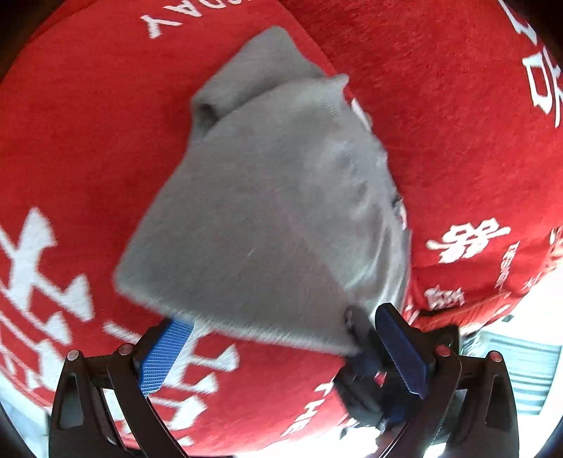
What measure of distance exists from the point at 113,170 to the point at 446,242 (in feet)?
1.707

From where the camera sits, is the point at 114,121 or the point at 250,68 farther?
the point at 250,68

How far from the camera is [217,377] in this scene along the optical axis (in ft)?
0.428

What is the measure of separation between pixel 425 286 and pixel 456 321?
0.649ft

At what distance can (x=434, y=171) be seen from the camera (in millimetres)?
258

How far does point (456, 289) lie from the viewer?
0.498m

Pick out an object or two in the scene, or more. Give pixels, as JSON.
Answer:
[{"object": "small grey garment", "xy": [267, 197]}]

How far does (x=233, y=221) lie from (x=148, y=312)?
7.2 cm

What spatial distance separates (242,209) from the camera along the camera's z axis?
0.388ft

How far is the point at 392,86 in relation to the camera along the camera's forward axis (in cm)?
19.2

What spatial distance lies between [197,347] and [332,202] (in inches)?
6.09

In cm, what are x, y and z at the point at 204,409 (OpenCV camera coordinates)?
(-6.3, 13.5, 12.4)

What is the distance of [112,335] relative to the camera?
84mm

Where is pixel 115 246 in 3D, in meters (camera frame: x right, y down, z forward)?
(-0.086, 0.004, 0.086)

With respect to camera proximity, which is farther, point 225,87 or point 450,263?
point 450,263

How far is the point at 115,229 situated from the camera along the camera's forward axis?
0.282 feet

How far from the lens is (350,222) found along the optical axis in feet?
0.656
